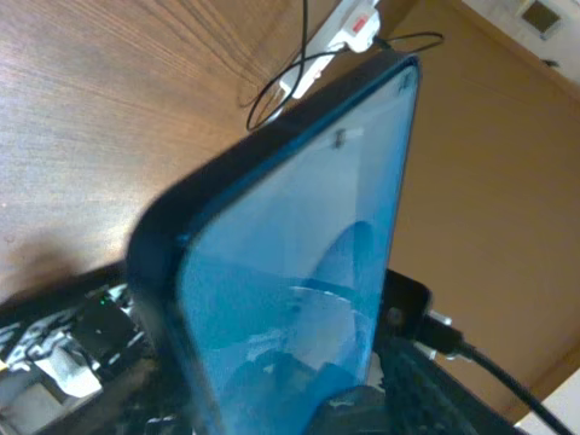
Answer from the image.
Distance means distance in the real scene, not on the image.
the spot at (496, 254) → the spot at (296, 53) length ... 638 mm
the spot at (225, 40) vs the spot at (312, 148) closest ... The spot at (312, 148)
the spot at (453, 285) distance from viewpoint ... 885 mm
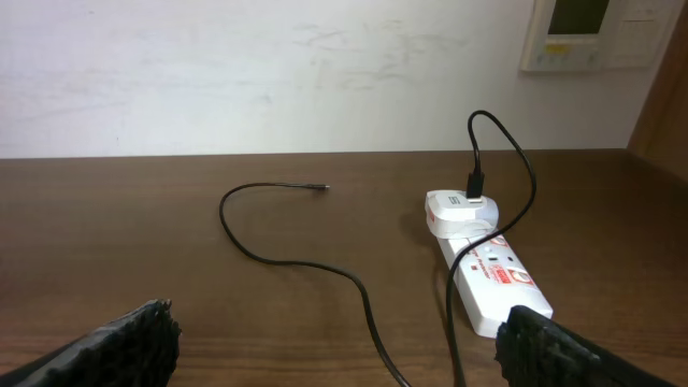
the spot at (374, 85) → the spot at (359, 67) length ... 39 mm
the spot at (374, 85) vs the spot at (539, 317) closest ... The spot at (539, 317)
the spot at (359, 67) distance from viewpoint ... 562 mm
